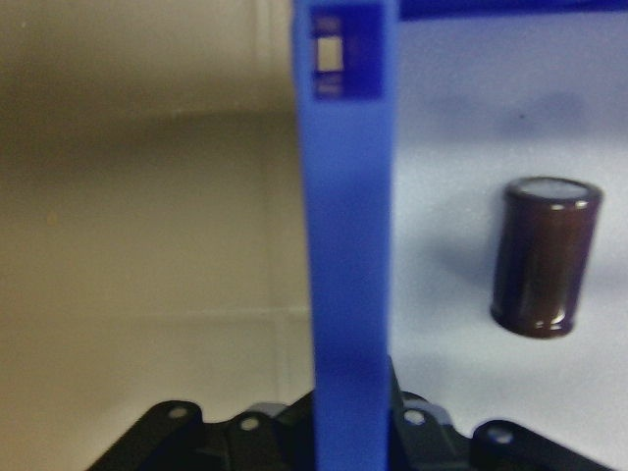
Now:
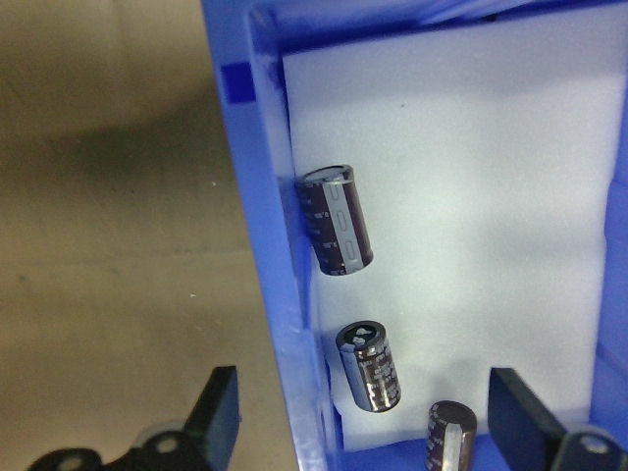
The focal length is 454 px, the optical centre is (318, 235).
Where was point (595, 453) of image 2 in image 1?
on the gripper
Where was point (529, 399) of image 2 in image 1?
on the gripper
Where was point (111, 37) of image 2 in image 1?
out of view
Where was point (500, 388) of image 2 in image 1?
on the gripper
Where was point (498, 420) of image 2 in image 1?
on the gripper
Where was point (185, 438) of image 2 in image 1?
on the gripper
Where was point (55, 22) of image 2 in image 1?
out of view
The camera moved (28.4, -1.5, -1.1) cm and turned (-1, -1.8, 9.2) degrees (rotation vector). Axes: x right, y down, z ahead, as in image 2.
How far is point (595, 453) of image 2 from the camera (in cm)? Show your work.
In image 1: it moves with the camera, so can't triangulate
Depth by eye ≈ 9.5 cm
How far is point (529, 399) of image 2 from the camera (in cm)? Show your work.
In image 1: it moves with the camera, so can't triangulate
Depth by eye ≈ 12.0 cm
